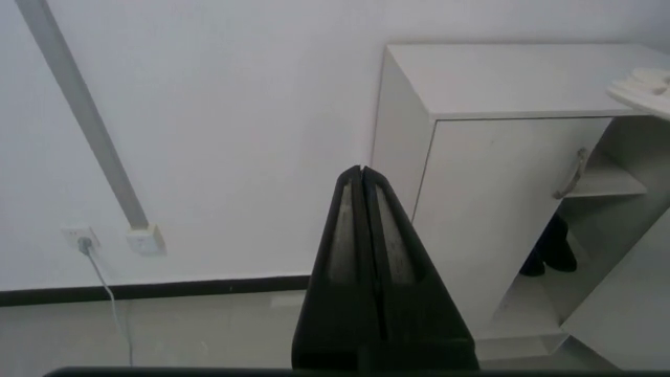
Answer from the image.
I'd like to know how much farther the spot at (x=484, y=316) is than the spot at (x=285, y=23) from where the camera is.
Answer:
176 millimetres.
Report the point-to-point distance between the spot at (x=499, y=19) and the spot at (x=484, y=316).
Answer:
583 millimetres.
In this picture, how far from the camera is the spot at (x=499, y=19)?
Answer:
578 millimetres.
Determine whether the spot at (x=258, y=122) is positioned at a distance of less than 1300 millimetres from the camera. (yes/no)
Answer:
Yes.
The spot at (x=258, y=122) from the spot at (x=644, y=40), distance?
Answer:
758 millimetres.
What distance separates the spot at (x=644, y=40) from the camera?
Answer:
637 millimetres.
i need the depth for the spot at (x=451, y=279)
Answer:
595 millimetres.
